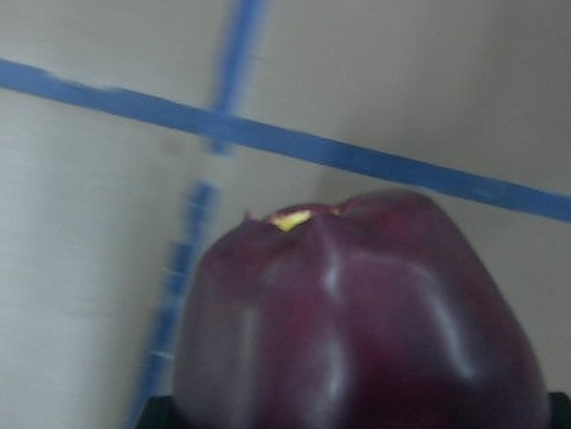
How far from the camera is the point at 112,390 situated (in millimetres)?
258

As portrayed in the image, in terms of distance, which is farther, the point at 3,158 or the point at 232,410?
the point at 3,158

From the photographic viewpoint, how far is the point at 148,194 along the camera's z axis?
0.796 feet

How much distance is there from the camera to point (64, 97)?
235mm

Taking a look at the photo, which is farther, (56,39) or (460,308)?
(56,39)

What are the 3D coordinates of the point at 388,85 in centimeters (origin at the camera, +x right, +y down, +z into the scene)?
(3.8, -4.7, 23.6)

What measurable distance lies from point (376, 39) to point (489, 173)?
66 millimetres

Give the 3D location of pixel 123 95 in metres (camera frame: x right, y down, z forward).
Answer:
(-0.059, -0.043, 0.235)

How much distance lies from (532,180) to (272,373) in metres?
0.14

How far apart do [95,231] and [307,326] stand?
0.12 m

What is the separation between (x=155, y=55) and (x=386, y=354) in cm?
13.9

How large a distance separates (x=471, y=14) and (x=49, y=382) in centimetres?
21.2

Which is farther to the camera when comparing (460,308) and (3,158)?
(3,158)

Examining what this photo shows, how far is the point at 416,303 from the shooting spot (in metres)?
0.16

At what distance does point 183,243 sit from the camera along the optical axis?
0.808 feet

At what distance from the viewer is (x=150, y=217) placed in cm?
24.4

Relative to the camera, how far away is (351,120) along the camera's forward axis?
238mm

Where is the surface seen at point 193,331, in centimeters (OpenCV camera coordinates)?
(-2.5, 3.1, 17.6)

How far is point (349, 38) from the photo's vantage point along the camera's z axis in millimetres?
232

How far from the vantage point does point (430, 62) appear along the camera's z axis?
0.23 metres

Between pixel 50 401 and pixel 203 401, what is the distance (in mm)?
126
